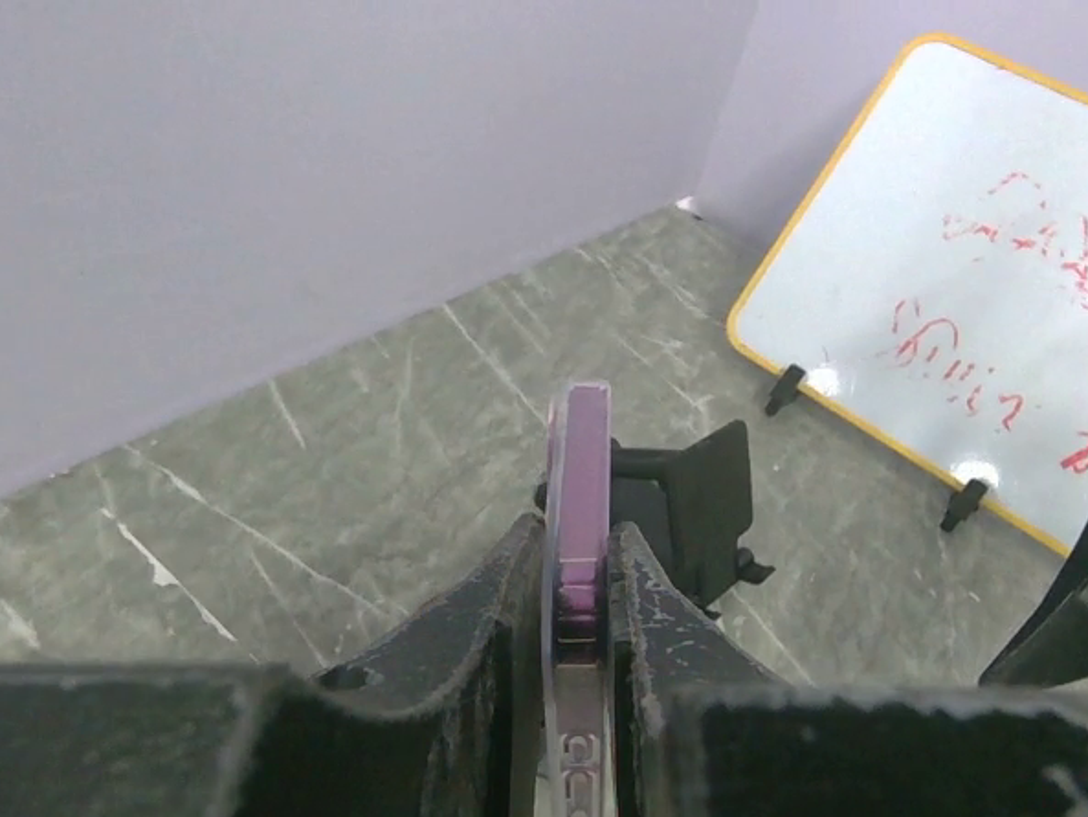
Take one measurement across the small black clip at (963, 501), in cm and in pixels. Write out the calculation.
Physical span ≈ 4.3 cm
Edges: (939, 526), (984, 481)
Apparent span = √((984 - 939)² + (526 - 481)²) = 64 px
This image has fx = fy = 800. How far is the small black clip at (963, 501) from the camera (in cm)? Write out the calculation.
Distance = focal length · physical span / apparent span = 800 · 4.3 / 64 = 53.8 cm
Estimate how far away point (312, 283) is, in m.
0.493
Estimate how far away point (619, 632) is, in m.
0.093
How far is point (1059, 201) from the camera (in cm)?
55.0
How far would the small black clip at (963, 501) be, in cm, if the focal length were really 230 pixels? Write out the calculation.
Distance = focal length · physical span / apparent span = 230 · 4.3 / 64 = 15.5 cm
